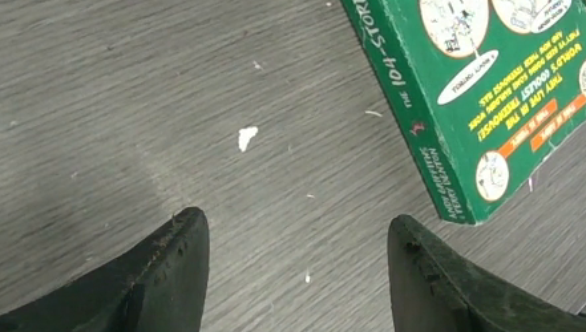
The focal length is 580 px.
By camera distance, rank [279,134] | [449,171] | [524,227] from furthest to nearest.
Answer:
[524,227] > [449,171] > [279,134]

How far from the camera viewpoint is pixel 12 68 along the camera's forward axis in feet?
0.557

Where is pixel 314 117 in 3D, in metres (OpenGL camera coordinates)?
(0.009, 0.020, -0.232)

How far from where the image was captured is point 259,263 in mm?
219

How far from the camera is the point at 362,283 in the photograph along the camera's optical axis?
0.248m

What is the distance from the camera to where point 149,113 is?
19.3cm

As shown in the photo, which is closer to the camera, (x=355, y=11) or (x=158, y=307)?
(x=158, y=307)

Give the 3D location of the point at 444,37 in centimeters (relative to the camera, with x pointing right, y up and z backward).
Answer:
(6.4, 5.4, -24.1)

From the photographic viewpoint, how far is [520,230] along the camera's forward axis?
0.314 metres

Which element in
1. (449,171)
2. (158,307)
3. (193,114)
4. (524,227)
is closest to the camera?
(158,307)

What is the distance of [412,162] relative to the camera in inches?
10.40

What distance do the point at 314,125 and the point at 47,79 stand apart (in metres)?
0.102

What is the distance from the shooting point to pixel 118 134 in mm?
188

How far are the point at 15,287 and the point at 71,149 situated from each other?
44 mm

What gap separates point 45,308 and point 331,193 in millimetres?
161

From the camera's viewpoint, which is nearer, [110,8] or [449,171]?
[110,8]

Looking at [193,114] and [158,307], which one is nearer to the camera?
[158,307]

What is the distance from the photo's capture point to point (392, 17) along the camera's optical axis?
22.6 centimetres

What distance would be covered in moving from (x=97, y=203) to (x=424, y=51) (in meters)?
0.140

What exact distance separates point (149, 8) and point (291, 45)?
0.058m

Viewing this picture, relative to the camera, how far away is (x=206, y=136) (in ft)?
0.674

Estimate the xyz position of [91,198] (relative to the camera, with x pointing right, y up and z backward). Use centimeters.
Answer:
(-6.4, -1.0, -18.3)

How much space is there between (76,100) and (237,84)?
0.189ft
